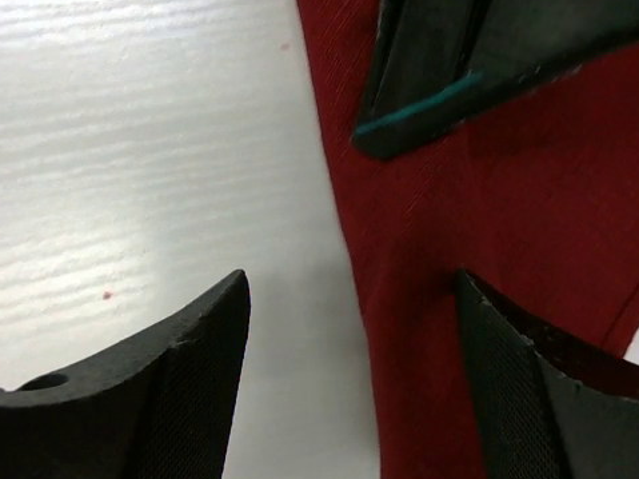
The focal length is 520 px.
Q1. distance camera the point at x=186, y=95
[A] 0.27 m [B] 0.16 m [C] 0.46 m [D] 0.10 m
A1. [B]

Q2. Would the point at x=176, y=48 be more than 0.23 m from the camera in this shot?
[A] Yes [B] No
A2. [B]

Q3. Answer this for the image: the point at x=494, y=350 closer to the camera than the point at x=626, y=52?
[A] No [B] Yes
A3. [B]

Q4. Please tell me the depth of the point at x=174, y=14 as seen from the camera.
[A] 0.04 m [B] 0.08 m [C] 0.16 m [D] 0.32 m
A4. [C]

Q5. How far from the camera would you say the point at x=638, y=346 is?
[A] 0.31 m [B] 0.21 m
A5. [B]

